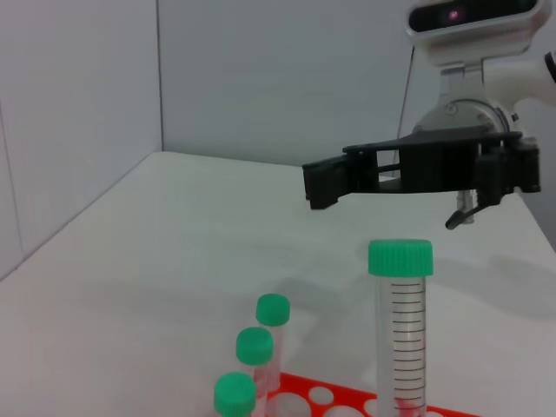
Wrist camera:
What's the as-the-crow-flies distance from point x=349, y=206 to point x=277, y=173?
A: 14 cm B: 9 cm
A: 14 cm
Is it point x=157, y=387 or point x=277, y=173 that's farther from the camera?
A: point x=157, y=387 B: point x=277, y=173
B: point x=277, y=173
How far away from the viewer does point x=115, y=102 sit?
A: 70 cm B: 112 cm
A: 70 cm
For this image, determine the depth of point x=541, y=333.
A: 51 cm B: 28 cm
A: 51 cm
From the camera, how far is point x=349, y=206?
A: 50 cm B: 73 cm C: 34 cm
B: 73 cm
